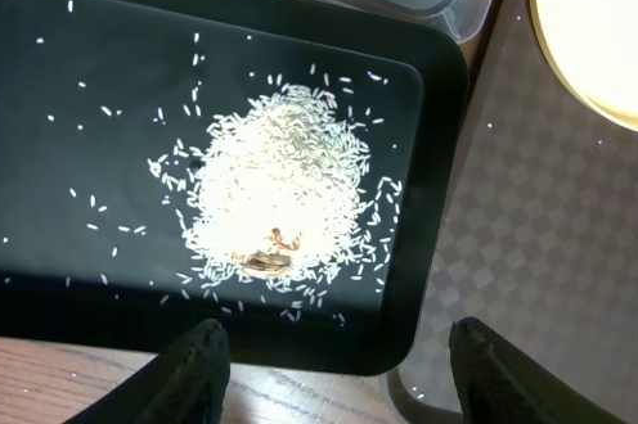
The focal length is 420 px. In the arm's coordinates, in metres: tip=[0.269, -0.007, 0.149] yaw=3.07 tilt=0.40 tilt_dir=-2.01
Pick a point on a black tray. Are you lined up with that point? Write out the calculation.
Black tray: pixel (117, 46)
Where the gripper would land: (296, 227)
Offset right in the image ≈ -0.096 m
Offset up in the image ≈ 0.100 m
Image right, in the arm's axes = (cos(yaw), sin(yaw)) = (cos(3.07), sin(3.07)) = (-0.997, 0.072)
Image up, in the arm's axes = (-sin(yaw), cos(yaw)) = (-0.072, -0.997)
Move = offset right * image right + offset up * image up = -0.096 * (-0.997, 0.072) + 0.100 * (-0.072, -0.997) = (0.089, -0.107) m
New position = tip + move = (0.269, -0.007) + (0.089, -0.107) = (0.358, -0.114) m
Distance to move = sqrt(0.089^2 + (-0.107)^2) = 0.139 m
Lined up (within 0.02 m)? 0.139 >= 0.02, so no
